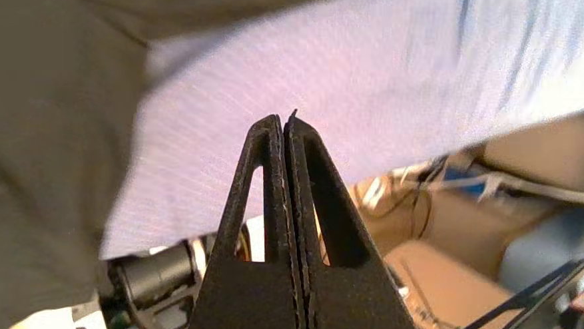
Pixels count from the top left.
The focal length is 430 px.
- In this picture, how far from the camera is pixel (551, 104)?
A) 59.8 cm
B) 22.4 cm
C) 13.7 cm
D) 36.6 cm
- A) 59.8 cm
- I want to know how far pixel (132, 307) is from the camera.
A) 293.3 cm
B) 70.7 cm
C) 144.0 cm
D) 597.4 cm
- B) 70.7 cm
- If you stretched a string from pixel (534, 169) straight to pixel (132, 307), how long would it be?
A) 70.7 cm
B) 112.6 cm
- B) 112.6 cm
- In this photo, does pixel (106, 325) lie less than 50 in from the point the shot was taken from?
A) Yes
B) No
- A) Yes
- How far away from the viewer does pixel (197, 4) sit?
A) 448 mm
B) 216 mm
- B) 216 mm
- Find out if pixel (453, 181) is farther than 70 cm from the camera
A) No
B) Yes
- B) Yes
